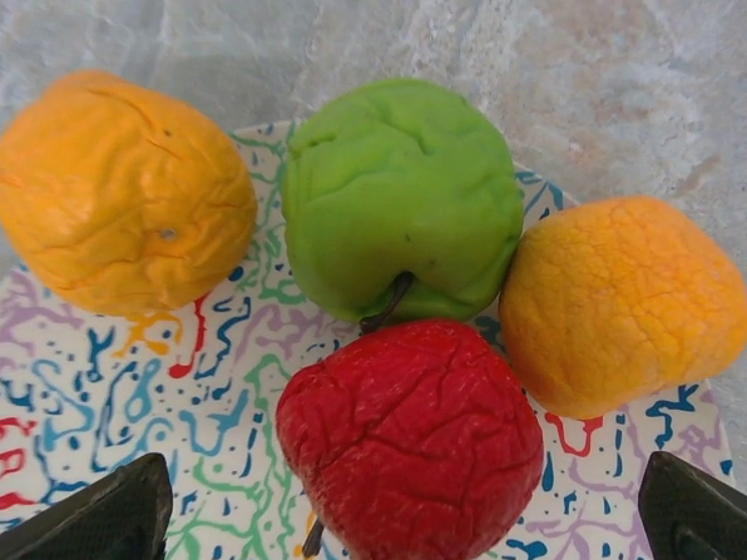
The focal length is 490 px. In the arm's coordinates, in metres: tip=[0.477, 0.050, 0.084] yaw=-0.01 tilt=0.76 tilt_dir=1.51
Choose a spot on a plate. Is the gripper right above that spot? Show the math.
Plate: pixel (67, 376)
Where the gripper would land: (406, 479)
Error right in the picture ≈ -0.110 m
Error up in the picture ≈ 0.030 m
Picture right, in the arm's axes = (cos(yaw), sin(yaw)) = (cos(-0.01), sin(-0.01)) = (1.000, -0.010)
Picture up, in the arm's axes = (-sin(yaw), cos(yaw)) = (0.010, 1.000)
Move = error right × picture right + error up × picture up = -0.110 × (1.000, -0.010) + 0.030 × (0.010, 1.000) = (-0.110, 0.031) m
Target = tip + move = (0.477, 0.050) + (-0.110, 0.031) = (0.367, 0.081) m
Distance to move = √((-0.110)² + 0.031²) = 0.114 m
Lined up (within 0.02 m)? 0.114 ≥ 0.02, so no
